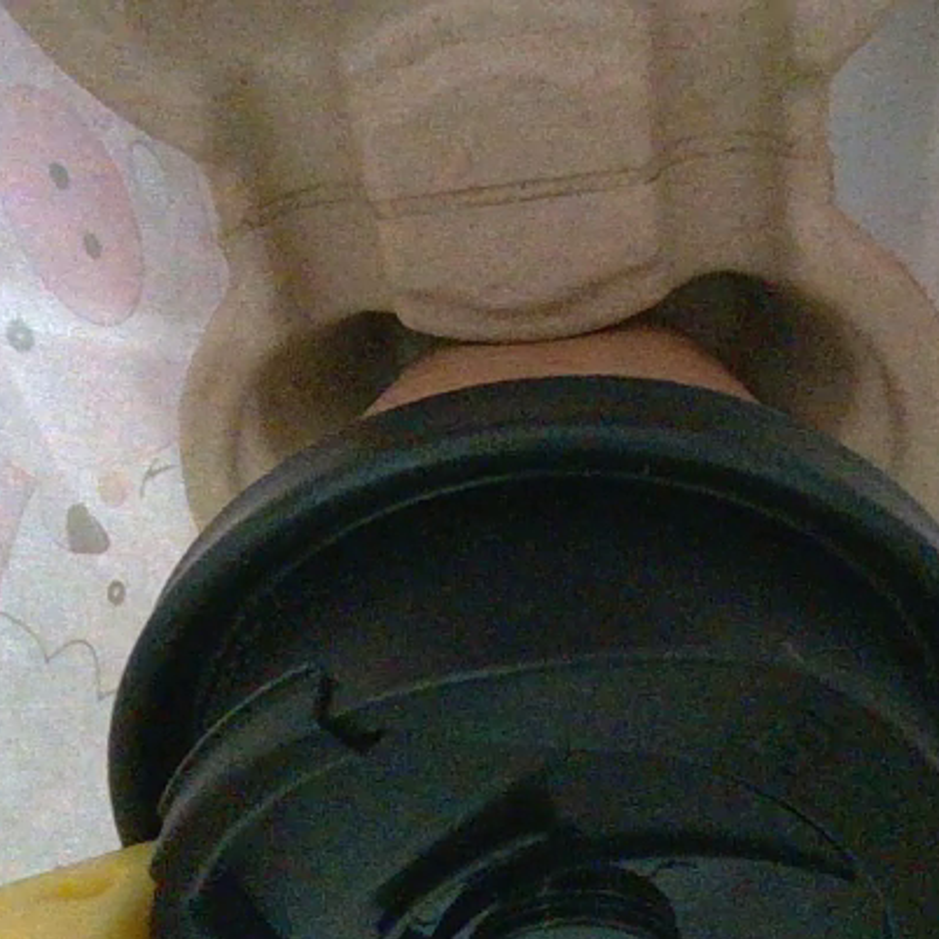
- Against the cardboard tray near x=517, y=141, is the takeout coffee near x=564, y=774 farther from or nearer to the camera? Reply farther or closer.
= closer
- Taking the cardboard tray near x=517, y=141 as the starting point, is the takeout coffee near x=564, y=774 up or down in the frame?
= down
